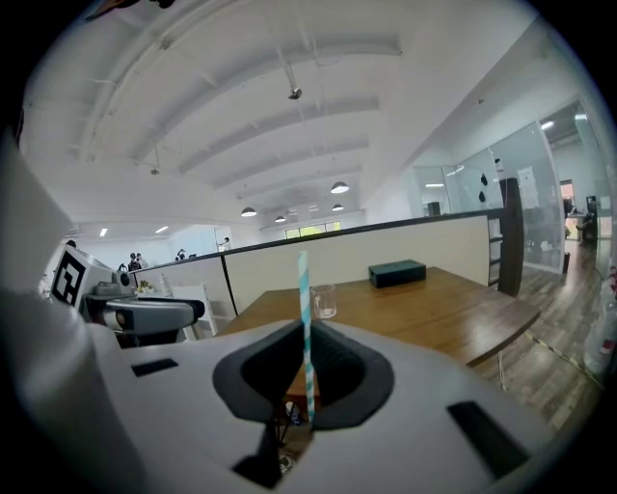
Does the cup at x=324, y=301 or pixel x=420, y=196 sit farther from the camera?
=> pixel x=420, y=196
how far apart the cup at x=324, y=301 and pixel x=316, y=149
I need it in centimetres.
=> 449.9 centimetres
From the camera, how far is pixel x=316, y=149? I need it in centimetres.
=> 375.4 centimetres
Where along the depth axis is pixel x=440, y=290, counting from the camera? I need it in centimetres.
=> 42.4 centimetres
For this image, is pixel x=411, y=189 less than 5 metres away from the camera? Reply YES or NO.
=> YES
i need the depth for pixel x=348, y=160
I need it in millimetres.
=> 4361 millimetres
